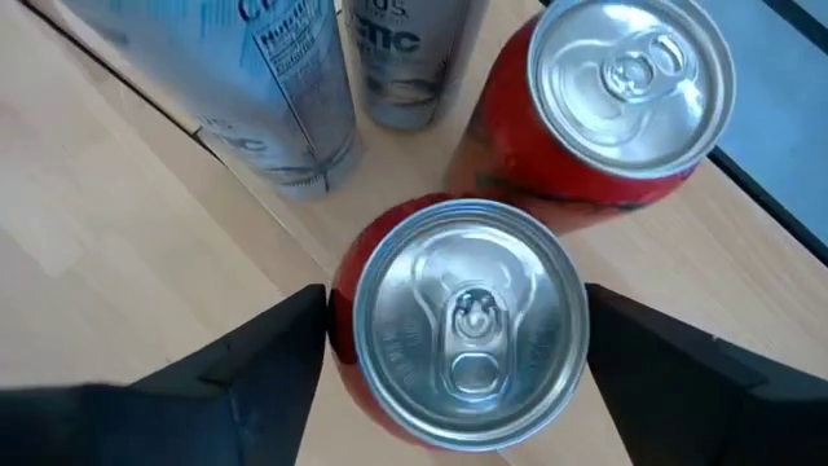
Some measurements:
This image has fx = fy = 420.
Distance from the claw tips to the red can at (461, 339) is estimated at 2.3 cm.
